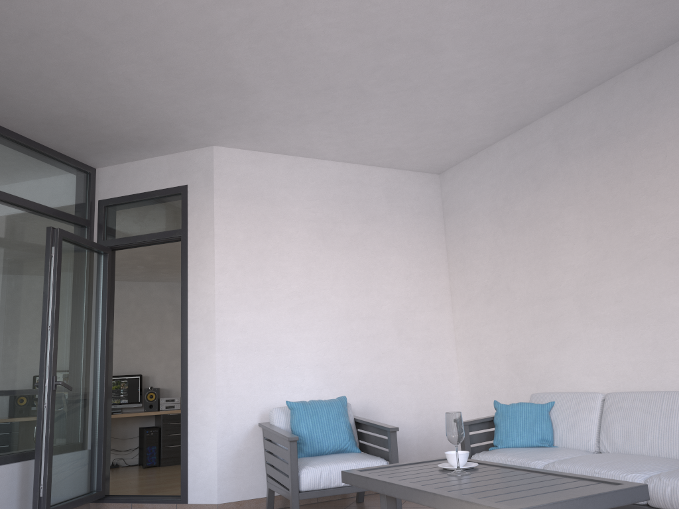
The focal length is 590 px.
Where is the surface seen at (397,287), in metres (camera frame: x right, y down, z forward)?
(0.53, 0.31, 5.40)

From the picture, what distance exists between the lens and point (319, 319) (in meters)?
4.98

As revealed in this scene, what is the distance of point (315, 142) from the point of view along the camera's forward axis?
4934 mm

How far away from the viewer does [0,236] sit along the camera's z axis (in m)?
4.23

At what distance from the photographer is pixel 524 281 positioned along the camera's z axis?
188 inches

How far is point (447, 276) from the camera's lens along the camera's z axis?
5683 millimetres

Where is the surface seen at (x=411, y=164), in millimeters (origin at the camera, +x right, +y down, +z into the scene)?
(681, -857, 5569)

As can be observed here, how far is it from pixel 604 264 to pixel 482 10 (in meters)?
1.97

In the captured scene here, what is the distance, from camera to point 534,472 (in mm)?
2717

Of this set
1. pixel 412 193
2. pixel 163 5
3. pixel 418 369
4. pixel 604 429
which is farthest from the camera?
pixel 412 193

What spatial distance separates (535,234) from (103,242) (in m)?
3.63

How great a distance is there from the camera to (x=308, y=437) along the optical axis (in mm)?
4212

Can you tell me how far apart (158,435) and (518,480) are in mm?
6748

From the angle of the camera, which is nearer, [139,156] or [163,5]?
[163,5]

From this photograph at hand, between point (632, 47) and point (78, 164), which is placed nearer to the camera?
point (632, 47)

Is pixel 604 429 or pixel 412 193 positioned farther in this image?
pixel 412 193

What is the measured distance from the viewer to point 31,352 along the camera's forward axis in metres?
4.37

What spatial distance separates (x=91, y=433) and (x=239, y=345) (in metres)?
1.33

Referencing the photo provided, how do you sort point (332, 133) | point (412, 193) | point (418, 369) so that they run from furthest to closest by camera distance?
point (412, 193), point (418, 369), point (332, 133)

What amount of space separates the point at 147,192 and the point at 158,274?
3795 millimetres

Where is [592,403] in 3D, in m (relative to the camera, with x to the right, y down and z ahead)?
(1.68, 0.99, 3.90)

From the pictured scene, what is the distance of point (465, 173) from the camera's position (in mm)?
5542

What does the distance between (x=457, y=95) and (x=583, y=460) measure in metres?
2.55
